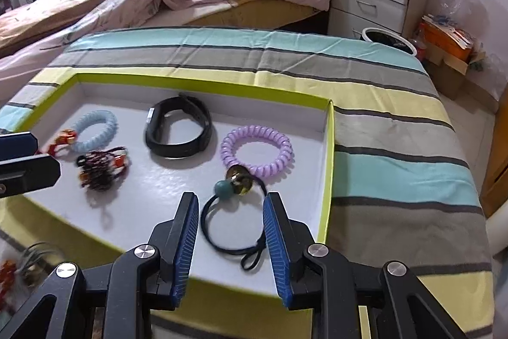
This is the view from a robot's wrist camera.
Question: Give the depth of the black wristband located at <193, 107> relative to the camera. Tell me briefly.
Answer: Around 9.0 in.

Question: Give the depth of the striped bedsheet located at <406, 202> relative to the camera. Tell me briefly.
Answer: Around 6.2 in.

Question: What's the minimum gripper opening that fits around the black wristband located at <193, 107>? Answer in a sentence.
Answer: I'd put it at 2.1 in.

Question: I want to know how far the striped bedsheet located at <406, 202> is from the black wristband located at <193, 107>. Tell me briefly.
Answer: Close to 7.5 in.

